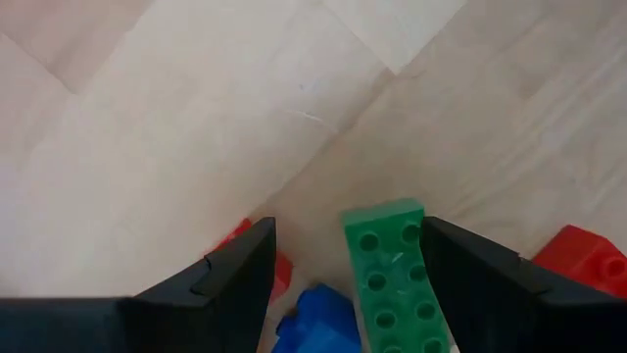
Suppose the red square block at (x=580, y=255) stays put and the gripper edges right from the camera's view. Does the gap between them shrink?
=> yes
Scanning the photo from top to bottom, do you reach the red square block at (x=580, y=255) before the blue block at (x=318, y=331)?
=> yes
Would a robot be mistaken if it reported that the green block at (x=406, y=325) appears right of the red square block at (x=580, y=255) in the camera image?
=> yes
